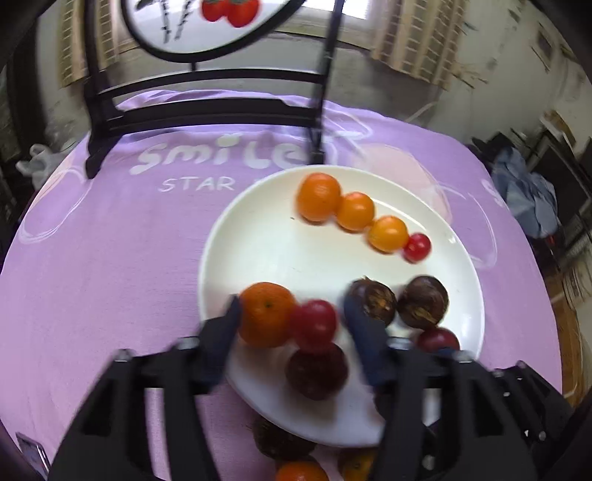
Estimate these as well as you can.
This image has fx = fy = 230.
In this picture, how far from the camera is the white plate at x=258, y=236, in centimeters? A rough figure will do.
approx. 20 cm

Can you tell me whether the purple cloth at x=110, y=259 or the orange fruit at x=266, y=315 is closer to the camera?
the orange fruit

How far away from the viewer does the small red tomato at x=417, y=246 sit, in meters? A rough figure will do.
approx. 0.19 m

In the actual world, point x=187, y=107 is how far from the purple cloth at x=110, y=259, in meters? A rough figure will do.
approx. 0.23 m

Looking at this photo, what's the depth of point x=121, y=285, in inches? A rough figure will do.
approx. 6 in

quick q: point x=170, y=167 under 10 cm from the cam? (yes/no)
no

